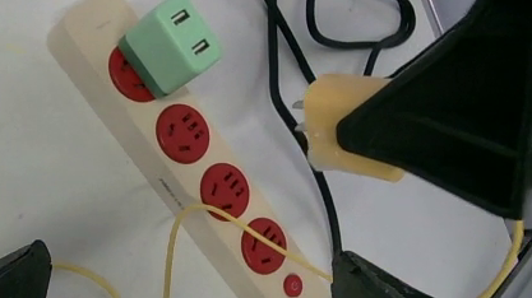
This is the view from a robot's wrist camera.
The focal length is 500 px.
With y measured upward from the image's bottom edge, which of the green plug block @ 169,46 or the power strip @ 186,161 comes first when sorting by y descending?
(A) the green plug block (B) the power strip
(A)
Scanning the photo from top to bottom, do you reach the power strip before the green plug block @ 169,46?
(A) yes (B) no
(B)
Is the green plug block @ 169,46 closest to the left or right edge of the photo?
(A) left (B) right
(A)
